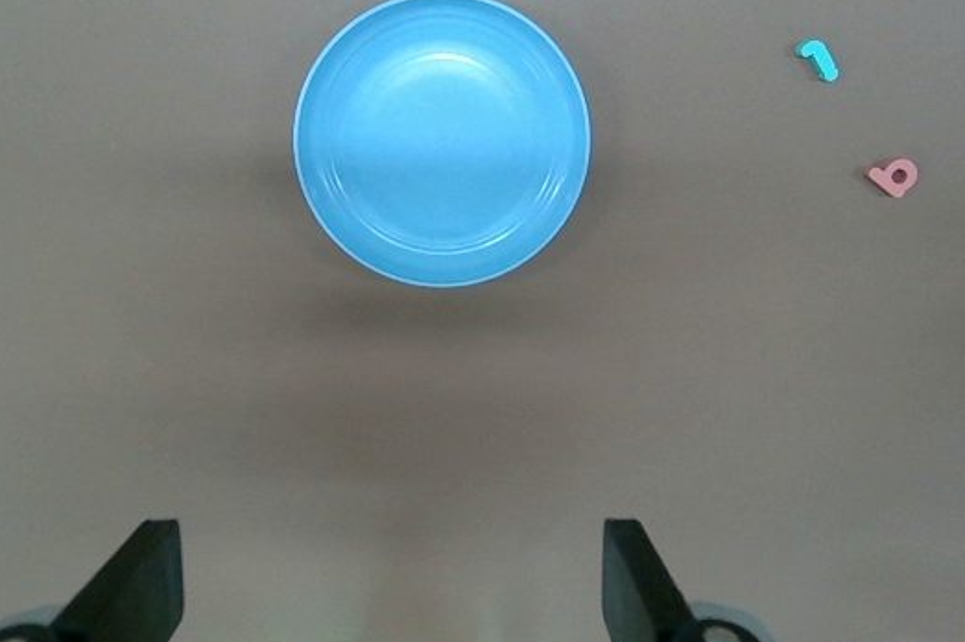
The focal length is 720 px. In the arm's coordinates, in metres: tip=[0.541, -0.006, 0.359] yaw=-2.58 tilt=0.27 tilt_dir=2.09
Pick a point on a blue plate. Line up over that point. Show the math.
Blue plate: at (443, 118)
Going straight down, the gripper lands at: (428, 175)
Offset right in the image ≈ 0.011 m
Offset up in the image ≈ 0.039 m
Image right, in the arm's axes = (cos(yaw), sin(yaw)) = (cos(-2.58), sin(-2.58)) = (-0.846, -0.533)
Image up, in the arm's axes = (-sin(yaw), cos(yaw)) = (0.533, -0.846)
Move = offset right × image right + offset up × image up = 0.011 × (-0.846, -0.533) + 0.039 × (0.533, -0.846) = (0.011, -0.039) m
New position = tip + move = (0.541, -0.006) + (0.011, -0.039) = (0.552, -0.045) m
Length of the move = √(0.011² + (-0.039)²) = 0.041 m
Already lined up (within 0.02 m)? 0.041 ≥ 0.02, so no
